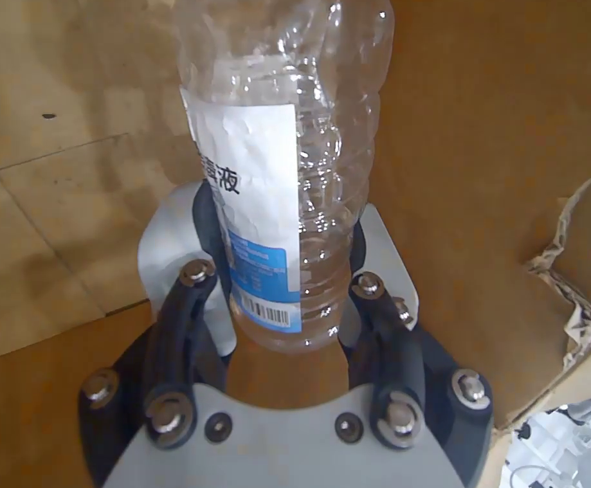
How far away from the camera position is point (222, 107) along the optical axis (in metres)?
0.073

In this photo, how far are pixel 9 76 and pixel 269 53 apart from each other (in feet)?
0.471

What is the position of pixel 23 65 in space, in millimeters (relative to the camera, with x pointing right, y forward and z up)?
(-127, 124, 82)

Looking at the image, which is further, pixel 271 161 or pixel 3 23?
pixel 3 23

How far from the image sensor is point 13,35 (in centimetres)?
11.6

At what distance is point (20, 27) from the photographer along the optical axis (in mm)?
115

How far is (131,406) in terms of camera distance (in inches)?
2.74

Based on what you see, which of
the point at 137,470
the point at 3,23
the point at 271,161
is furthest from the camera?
the point at 3,23

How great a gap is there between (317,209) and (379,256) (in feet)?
0.089

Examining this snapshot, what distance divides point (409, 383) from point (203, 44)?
90 mm

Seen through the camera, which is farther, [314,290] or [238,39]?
[314,290]

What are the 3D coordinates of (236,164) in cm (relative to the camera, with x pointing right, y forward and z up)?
(-1.6, 8.1, 2.1)

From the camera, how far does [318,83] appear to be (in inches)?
2.81

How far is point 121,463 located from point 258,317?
0.213 feet

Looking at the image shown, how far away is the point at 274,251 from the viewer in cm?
9.9

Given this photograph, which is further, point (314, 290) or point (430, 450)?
point (314, 290)

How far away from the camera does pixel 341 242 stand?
0.350ft

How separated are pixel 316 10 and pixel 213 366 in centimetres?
9.1

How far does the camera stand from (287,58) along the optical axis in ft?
0.218

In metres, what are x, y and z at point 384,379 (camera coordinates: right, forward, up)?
(0.019, 0.069, -0.029)

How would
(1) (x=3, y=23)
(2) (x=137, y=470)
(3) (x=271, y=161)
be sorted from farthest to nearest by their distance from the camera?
1. (1) (x=3, y=23)
2. (3) (x=271, y=161)
3. (2) (x=137, y=470)

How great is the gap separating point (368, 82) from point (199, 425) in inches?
3.57

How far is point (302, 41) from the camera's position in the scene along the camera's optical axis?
0.215ft
